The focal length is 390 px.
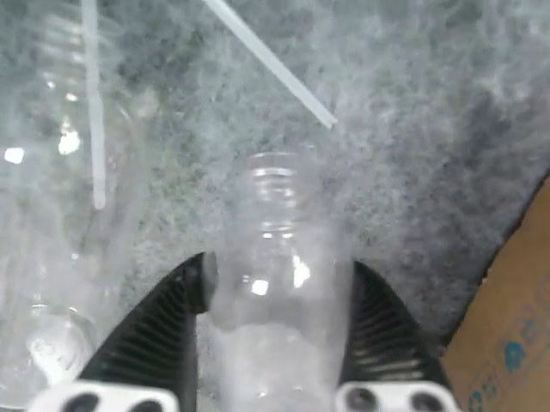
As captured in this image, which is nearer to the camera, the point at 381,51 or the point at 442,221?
the point at 381,51

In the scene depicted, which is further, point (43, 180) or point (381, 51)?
point (43, 180)

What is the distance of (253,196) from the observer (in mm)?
115

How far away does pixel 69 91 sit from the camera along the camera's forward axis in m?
0.111

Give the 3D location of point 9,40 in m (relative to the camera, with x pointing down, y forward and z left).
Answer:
(-0.046, 0.106, 0.075)

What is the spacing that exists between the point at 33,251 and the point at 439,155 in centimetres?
13.9

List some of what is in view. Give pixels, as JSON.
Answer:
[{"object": "clear uncapped plastic bottle", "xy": [278, 198]}]

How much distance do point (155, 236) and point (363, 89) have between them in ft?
0.268

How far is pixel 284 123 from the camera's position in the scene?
0.111 m

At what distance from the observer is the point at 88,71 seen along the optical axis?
0.354ft

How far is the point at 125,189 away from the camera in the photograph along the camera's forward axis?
0.124m

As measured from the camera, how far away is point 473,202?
0.119 m

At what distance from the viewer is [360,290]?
11.1 centimetres

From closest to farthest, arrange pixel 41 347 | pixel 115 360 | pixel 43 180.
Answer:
pixel 115 360, pixel 43 180, pixel 41 347

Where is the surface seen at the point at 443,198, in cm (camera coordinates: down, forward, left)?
(-0.3, 11.9, -4.9)

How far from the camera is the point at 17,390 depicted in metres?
0.171

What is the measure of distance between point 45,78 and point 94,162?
2.6 centimetres

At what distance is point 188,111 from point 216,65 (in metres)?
0.015
